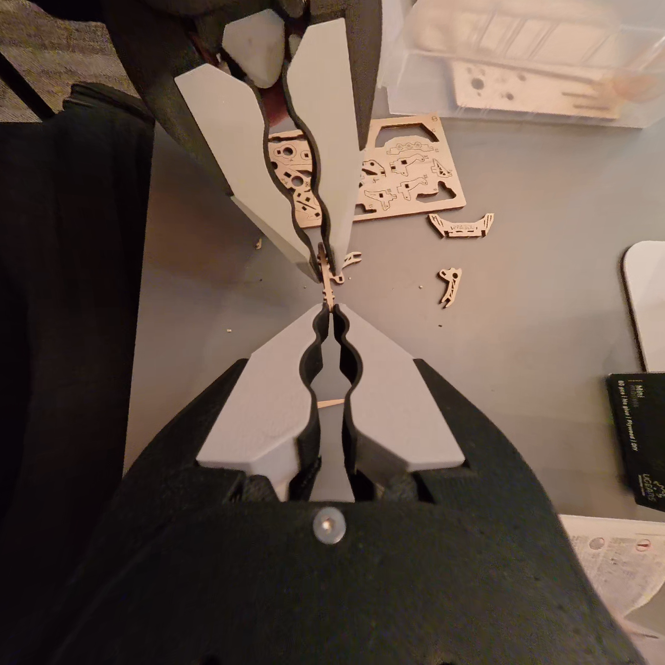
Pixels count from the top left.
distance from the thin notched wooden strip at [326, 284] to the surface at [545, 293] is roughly 19.7 cm
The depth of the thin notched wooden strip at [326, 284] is 15.8 cm.
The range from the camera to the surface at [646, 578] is 16.8 cm.
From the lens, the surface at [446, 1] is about 16.7 cm away.
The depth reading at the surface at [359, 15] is 9.9 cm.
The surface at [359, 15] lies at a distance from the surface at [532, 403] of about 24.9 cm.
